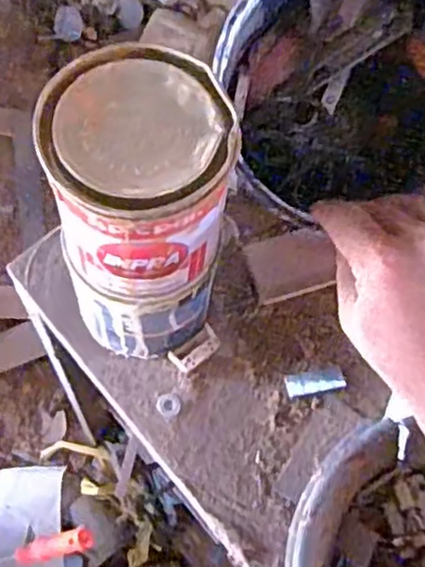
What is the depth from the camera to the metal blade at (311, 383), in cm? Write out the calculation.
Edges: (284, 389), (344, 377)
Actual size parallel to the image plane ≈ 4.9 cm
Size in the image = √((344 - 284)² + (389 - 377)²) = 61 px
Focal length ≈ 700 px
Distance from the camera = focal length · actual size / size in the image = 700 · 4.9 / 61 = 56.2 cm
